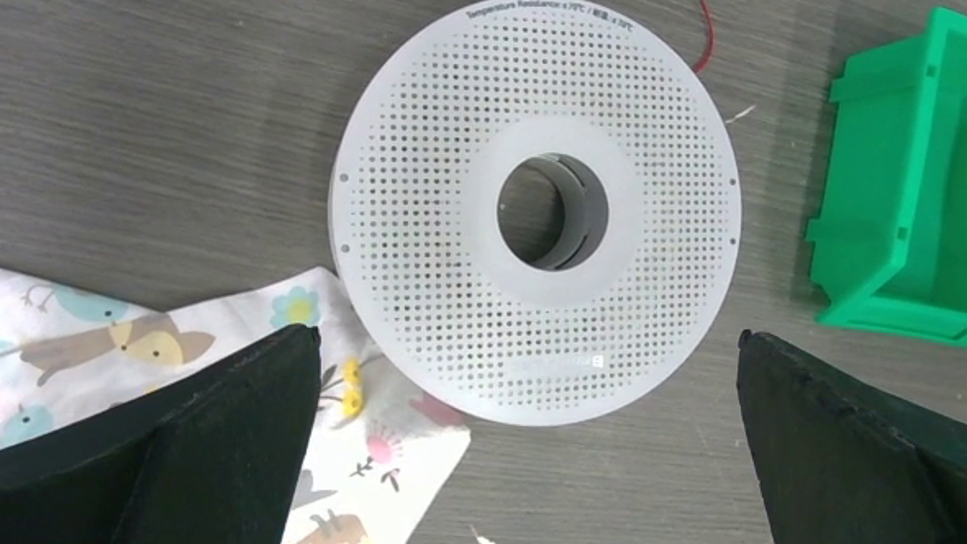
nearest fingertip candidate the white perforated spool located at <435, 189> vs the white patterned cloth located at <58, 353>: The white perforated spool.
